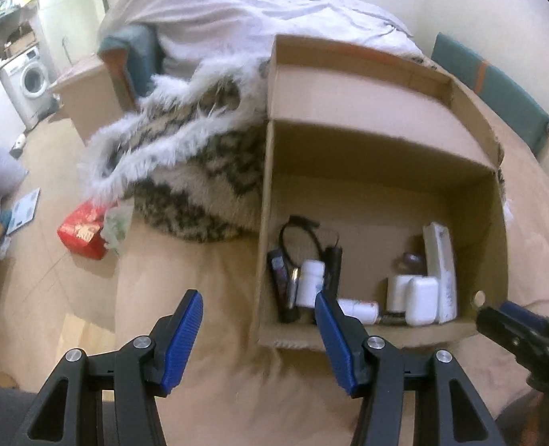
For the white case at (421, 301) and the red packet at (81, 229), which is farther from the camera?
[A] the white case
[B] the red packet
B

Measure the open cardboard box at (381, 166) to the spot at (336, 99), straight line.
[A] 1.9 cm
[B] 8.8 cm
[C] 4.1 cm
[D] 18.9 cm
B

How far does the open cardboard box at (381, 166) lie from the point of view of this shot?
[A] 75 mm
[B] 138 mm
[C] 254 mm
C

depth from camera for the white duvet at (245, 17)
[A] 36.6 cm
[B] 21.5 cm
A

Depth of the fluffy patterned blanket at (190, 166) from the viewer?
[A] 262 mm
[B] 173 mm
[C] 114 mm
A

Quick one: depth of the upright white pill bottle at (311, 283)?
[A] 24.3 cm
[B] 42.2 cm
A

